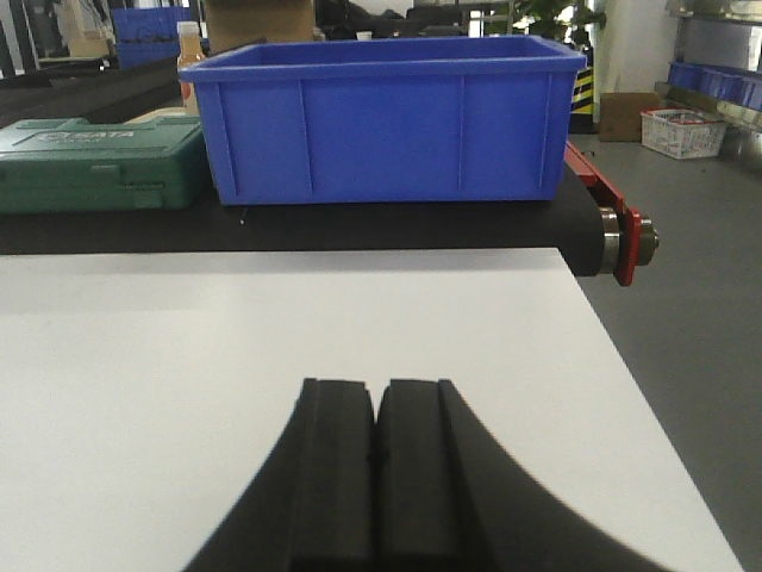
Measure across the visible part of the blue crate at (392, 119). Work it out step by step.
Physical span ≈ 44.3 cm
Edges: (202, 123), (568, 117)
Span in the image = √((568 − 202)² + (123 − 117)²) = 366 px
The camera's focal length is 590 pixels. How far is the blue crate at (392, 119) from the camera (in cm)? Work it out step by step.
Distance = focal length × physical span / span in the image = 590 × 44.3 / 366 = 71.4 cm
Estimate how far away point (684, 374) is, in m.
1.690
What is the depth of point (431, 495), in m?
0.085
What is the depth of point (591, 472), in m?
0.390
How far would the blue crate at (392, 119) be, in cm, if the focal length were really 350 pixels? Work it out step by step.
Distance = focal length × physical span / span in the image = 350 × 44.3 / 366 = 42.4 cm
